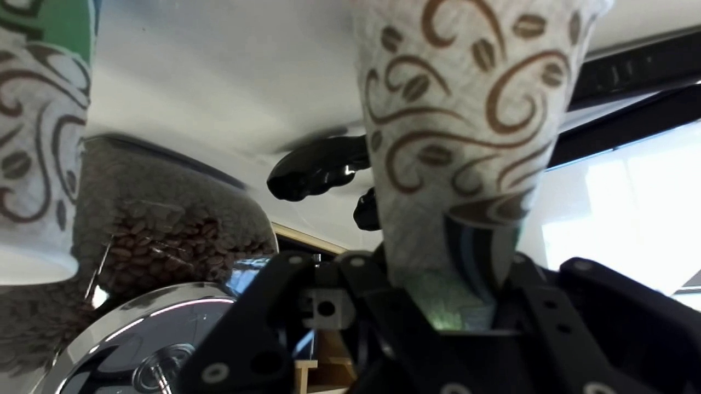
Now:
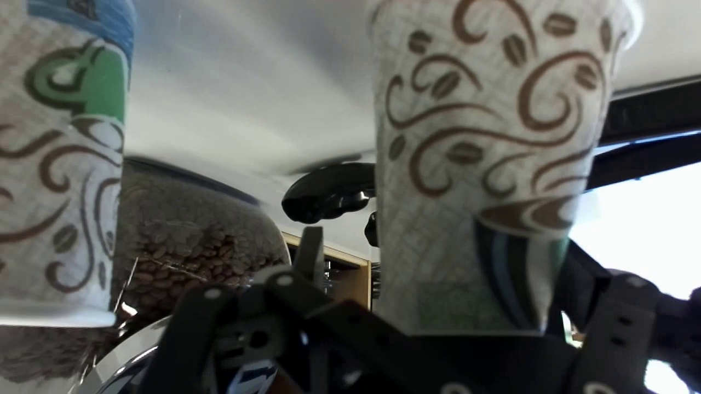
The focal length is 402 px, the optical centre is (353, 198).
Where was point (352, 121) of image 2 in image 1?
[337, 87]
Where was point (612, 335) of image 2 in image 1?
on the gripper
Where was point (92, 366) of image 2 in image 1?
[64, 349]
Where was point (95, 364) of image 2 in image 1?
[67, 345]
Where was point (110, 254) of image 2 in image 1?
[72, 197]
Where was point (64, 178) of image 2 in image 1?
[17, 103]
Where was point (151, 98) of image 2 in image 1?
[127, 62]
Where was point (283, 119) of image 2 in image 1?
[266, 85]
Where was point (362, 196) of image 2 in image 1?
[348, 170]
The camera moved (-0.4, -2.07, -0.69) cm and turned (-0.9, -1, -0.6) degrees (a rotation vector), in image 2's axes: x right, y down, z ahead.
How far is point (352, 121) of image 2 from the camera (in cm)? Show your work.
Match in image 1: (337, 87)
Lens distortion: small
With the camera's turn undone = (337, 87) rotated by (0.9, 1, 0.6) degrees = (345, 80)
Disparity in y = 80 - 121 = -41 px
Pixels from centre = 80 - 198 = -118 px
Depth = (focal length * move down - pixels from centre * move ahead) / disparity = (402 * (-2.07) - (-118) * (-0.69)) / (-41) = (-832.14 - 81.42) / (-41) = -913.56 / (-41) = 22.3 cm
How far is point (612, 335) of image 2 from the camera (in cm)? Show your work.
Match in image 1: it moves with the camera, so can't triangulate
Depth by eye ~ 8.6 cm
